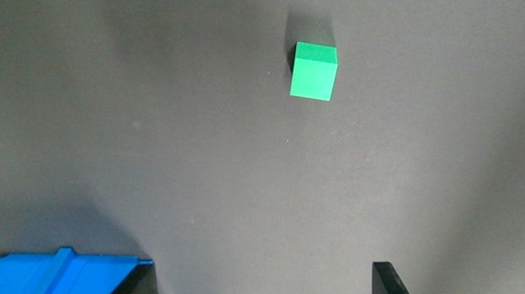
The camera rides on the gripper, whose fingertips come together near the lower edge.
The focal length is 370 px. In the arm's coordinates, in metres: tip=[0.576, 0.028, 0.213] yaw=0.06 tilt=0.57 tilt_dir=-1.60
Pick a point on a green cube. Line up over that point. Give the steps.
Green cube: pixel (312, 71)
Where the gripper would land: (289, 69)
Offset right in the image ≈ 0.022 m
Offset up in the image ≈ 0.014 m
Image right, in the arm's axes = (cos(yaw), sin(yaw)) = (cos(0.06), sin(0.06)) = (0.998, 0.060)
Image up, in the arm's axes = (-sin(yaw), cos(yaw)) = (-0.060, 0.998)
Move = offset right × image right + offset up × image up = 0.022 × (0.998, 0.060) + 0.014 × (-0.060, 0.998) = (0.021, 0.015) m
New position = tip + move = (0.576, 0.028) + (0.021, 0.015) = (0.597, 0.043) m
Length of the move = √(0.021² + 0.015²) = 0.026 m
Lined up to begin with (within 0.02 m)? 0.026 ≥ 0.02, so no
